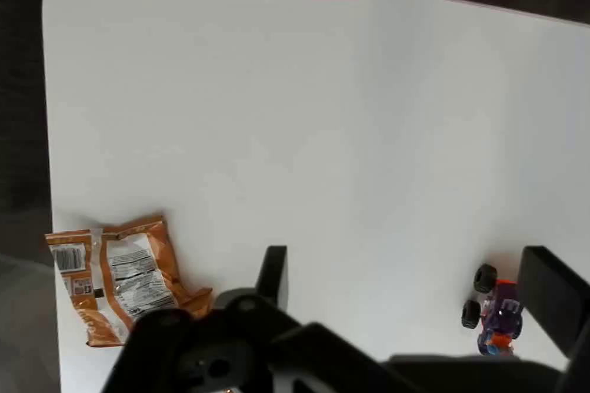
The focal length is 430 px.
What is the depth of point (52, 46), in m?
0.432
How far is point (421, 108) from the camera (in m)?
0.386
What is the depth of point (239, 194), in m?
0.448
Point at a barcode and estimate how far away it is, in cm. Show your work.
Pixel: (69, 253)
Endpoints: (54, 259), (85, 256)
Apparent size = sqrt((85 - 54)^2 + (259 - 256)^2) = 31 px
True size: about 3.5 cm
Distance from the camera = focal length * true size / apparent size = 430 * 3.5 / 31 = 48.5 cm
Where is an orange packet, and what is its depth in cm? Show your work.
Pixel: (116, 264)
Endpoints: (69, 294), (174, 258)
Apparent size = sqrt((174 - 69)^2 + (294 - 258)^2) = 111 px
True size: about 12.2 cm
Distance from the camera = focal length * true size / apparent size = 430 * 12.2 / 111 = 47.3 cm
